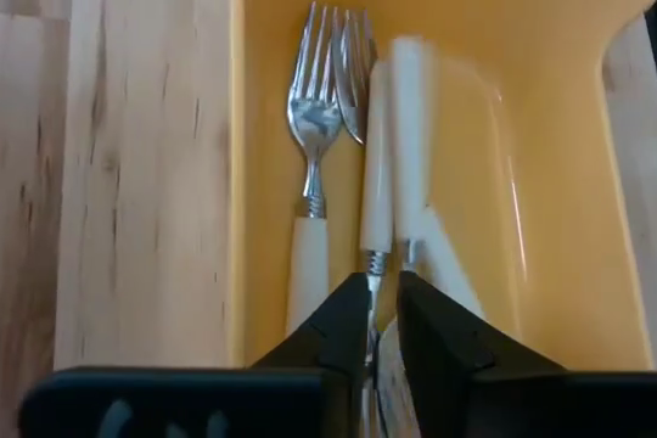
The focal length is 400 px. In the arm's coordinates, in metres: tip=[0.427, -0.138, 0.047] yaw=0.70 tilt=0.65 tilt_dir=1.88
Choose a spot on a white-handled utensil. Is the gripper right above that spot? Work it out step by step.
White-handled utensil: pixel (378, 172)
Spot straight below the gripper: (339, 300)
Error right in the picture ≈ 0.012 m
Error up in the picture ≈ 0.050 m
Picture right, in the arm's axes = (cos(yaw), sin(yaw)) = (cos(0.70), sin(0.70)) = (0.765, 0.644)
Picture up, in the arm's axes = (-sin(yaw), cos(yaw)) = (-0.644, 0.765)
Move = error right × picture right + error up × picture up = 0.012 × (0.765, 0.644) + 0.050 × (-0.644, 0.765) = (-0.023, 0.046) m
New position = tip + move = (0.427, -0.138) + (-0.023, 0.046) = (0.404, -0.092) m
Length of the move = √((-0.023)² + 0.046²) = 0.051 m
Lined up (within 0.02 m)? 0.051 ≥ 0.02, so no
